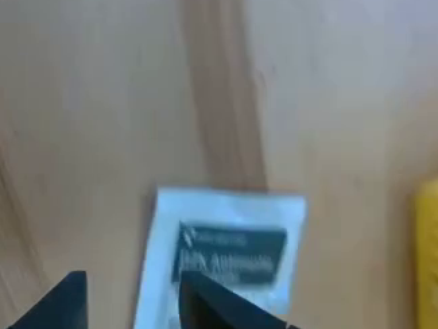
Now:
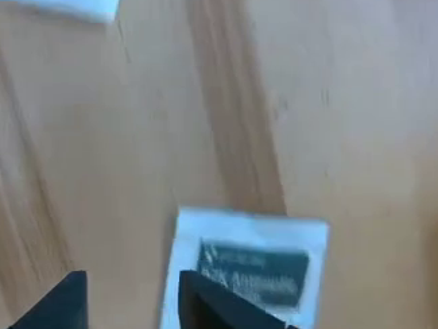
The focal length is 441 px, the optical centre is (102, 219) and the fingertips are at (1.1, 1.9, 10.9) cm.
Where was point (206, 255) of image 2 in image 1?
[185, 238]
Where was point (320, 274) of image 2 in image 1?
[295, 250]
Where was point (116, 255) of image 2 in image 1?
[88, 243]
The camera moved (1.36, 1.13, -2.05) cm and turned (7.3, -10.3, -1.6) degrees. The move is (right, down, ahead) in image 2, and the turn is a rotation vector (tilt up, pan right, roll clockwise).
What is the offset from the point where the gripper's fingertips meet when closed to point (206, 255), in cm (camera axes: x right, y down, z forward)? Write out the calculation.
Match in image 1: (185, 238)
Lens distortion: small
Corrected for the turn = (185, 238) rotated by (-7.3, 10.3, 1.6) degrees = (271, 301)
Disparity in x = 271 - 206 = 65 px
Pixels from centre = 271 - 102 = 169 px
Depth = (focal length * move right - pixels from centre * move ahead) / disparity = (441 * 1.36 - 169 * (-2.05)) / 65 = (599.76 - (-346.45)) / 65 = 946.21 / 65 = 14.6 cm
Right of the camera = (x - centre x) * depth / focal length = (206 - 102) * 14.6 / 441 = 3.4 cm
Down from the camera = (y - centre y) * depth / focal length = (255 - 219) * 14.6 / 441 = 1.2 cm
From the fingertips = (right, down, depth) - fingertips = (3.4, 1.2, 14.6) - (1.1, 1.9, 10.9) = (2.3, -0.7, 3.7) cm
If I closed now, would that point be between the fingertips? no
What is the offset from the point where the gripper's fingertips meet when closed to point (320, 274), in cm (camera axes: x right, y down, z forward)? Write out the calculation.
Match in image 1: (295, 250)
Lens distortion: small
Corrected for the turn = (295, 250) rotated by (-7.3, 10.3, 1.6) degrees = (402, 321)
Disparity in x = 402 - 320 = 82 px
Pixels from centre = 402 - 102 = 300 px
Depth = (focal length * move right - pixels from centre * move ahead) / disparity = (441 * 1.36 - 300 * (-2.05)) / 82 = (599.76 - (-615)) / 82 = 1214.76 / 82 = 14.8 cm
Right of the camera = (x - centre x) * depth / focal length = (320 - 102) * 14.8 / 441 = 7.3 cm
Down from the camera = (y - centre y) * depth / focal length = (274 - 219) * 14.8 / 441 = 1.8 cm
From the fingertips = (right, down, depth) - fingertips = (7.3, 1.8, 14.8) - (1.1, 1.9, 10.9) = (6.2, -0.1, 3.9) cm
If I closed now, would that point be between the fingertips? no
